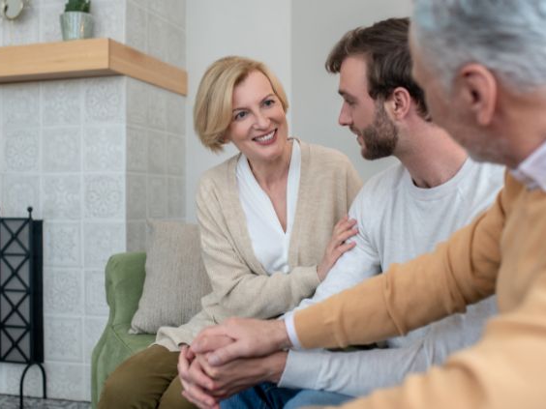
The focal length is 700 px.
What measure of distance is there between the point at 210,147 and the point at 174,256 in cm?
41

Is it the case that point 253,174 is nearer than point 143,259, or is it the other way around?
point 253,174

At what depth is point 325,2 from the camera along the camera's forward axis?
3.13m

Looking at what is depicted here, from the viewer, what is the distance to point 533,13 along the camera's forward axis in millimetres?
651

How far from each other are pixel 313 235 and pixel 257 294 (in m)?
0.23

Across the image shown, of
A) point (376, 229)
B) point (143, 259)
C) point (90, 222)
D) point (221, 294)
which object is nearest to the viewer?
point (376, 229)

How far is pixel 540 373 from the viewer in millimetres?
570

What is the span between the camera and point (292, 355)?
125 centimetres

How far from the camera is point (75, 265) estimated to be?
2.93 m

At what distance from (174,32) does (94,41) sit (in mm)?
618

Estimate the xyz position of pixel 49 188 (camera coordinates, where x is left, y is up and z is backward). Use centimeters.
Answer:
(95, 7, -297)

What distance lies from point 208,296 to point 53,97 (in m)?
1.34

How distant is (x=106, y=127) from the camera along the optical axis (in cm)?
289

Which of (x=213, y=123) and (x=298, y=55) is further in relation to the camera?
(x=298, y=55)

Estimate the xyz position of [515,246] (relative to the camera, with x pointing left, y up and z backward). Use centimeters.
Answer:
(-27, -5, -77)

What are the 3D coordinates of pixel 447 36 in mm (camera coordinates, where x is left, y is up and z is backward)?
(-170, 164, -687)

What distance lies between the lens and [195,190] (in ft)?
10.9

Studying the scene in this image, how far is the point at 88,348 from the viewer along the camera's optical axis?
2.93m

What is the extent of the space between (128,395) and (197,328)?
12.4 inches

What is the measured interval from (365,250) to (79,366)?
1.81m

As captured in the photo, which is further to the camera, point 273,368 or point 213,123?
point 213,123

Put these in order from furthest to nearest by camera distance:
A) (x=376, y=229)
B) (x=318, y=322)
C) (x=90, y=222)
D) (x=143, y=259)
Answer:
(x=90, y=222)
(x=143, y=259)
(x=376, y=229)
(x=318, y=322)

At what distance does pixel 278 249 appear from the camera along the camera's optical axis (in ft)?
6.39
